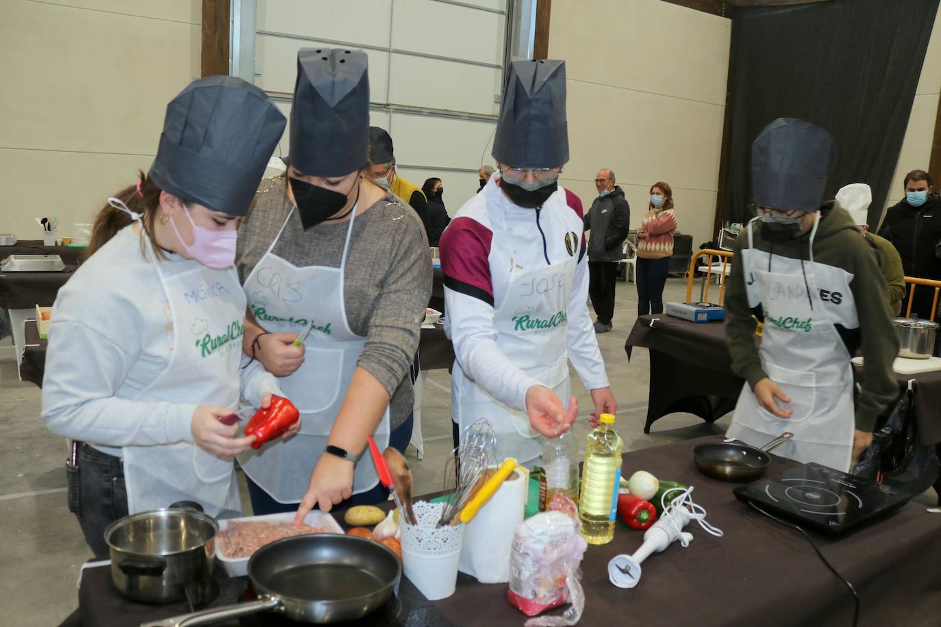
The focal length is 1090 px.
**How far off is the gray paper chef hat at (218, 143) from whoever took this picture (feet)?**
7.4 feet or so.

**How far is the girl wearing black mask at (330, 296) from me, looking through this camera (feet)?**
The girl wearing black mask at (330, 296) sits about 8.5 feet away.

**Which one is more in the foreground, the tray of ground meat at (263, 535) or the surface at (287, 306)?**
That would be the tray of ground meat at (263, 535).

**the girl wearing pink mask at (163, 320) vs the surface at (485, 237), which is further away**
The surface at (485, 237) is the more distant one.

